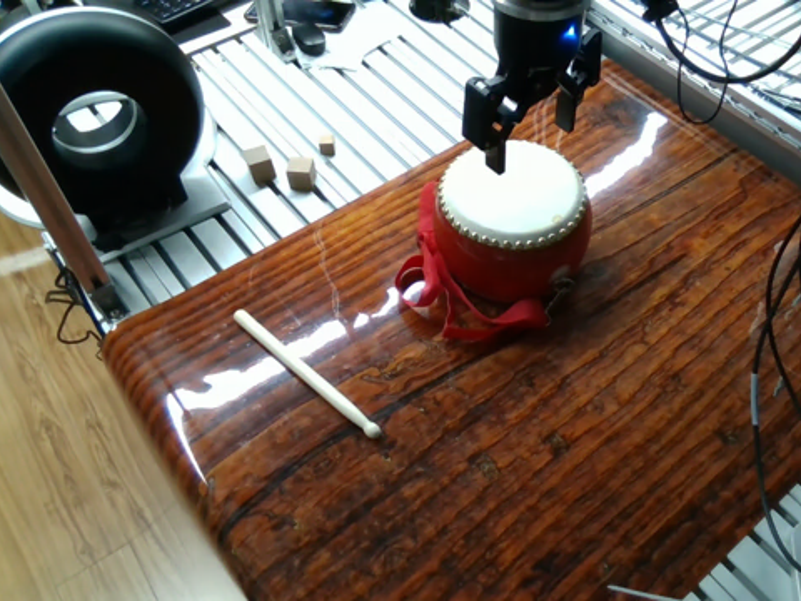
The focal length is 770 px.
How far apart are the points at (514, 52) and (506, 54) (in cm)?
1.0
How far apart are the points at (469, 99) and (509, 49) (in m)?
0.05
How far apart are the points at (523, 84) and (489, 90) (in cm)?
4.0
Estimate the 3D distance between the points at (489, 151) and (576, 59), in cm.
12.2
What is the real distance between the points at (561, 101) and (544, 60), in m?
0.12
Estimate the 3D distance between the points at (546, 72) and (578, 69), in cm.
7.2
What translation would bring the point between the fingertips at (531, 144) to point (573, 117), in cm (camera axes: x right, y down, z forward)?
4.0, -2.6, 0.0
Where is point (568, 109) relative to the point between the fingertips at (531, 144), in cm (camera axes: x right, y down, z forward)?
3.5, -3.3, -0.3
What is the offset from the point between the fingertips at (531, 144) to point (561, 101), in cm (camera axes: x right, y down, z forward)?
2.9, -4.1, -0.2
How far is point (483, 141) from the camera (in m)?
0.67
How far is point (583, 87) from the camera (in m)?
0.72
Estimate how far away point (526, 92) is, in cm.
66.1
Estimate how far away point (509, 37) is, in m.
0.62
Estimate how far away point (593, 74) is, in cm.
71.8
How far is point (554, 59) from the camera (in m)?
0.63
